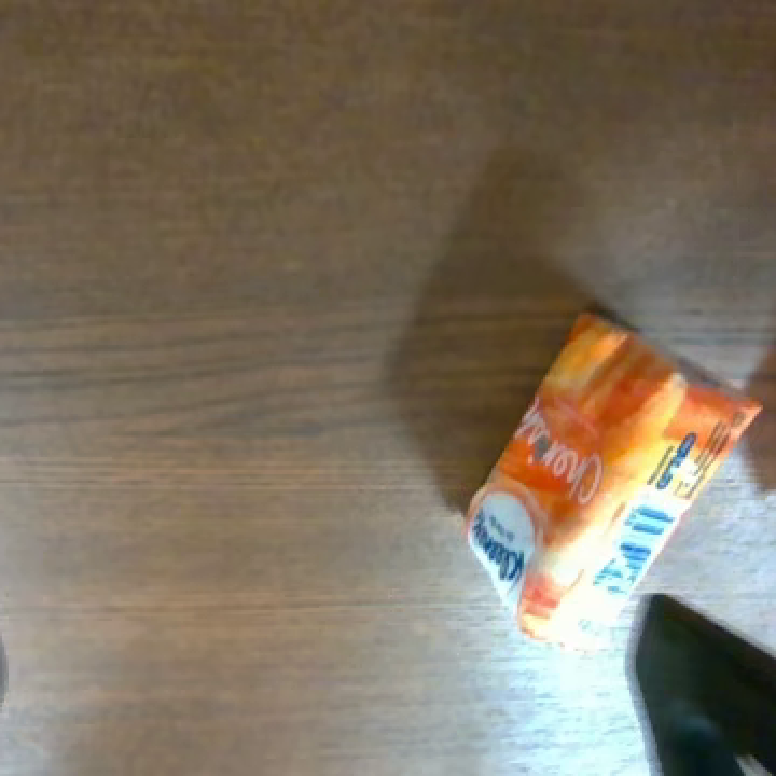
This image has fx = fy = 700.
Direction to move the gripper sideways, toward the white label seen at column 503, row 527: right.
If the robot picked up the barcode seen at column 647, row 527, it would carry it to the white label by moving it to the left in the frame.
